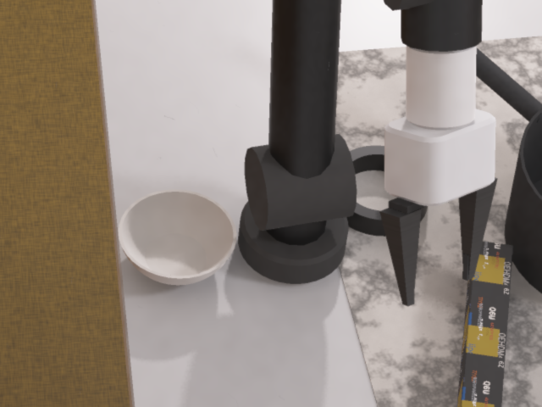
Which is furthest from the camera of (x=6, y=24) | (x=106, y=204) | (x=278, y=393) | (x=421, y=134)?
(x=6, y=24)

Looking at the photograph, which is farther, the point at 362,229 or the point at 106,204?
the point at 106,204

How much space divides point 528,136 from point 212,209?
1.028 ft

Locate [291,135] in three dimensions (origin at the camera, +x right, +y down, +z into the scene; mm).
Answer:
(19, -63, 2120)

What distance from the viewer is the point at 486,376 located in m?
2.110

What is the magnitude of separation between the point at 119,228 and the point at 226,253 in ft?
0.343

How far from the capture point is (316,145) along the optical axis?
2.128 meters

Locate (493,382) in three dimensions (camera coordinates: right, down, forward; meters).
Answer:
(0.203, 0.163, 2.105)

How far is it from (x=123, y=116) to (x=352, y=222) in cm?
26.9

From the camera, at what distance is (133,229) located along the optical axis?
2226 mm

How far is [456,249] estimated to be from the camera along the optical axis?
2.268 m

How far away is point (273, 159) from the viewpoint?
7.053ft

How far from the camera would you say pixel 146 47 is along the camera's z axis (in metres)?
2.425

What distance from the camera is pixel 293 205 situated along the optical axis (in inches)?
84.65

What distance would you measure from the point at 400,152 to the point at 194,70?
682mm

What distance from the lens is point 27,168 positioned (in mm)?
3402

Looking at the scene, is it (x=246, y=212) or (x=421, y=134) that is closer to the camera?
(x=421, y=134)
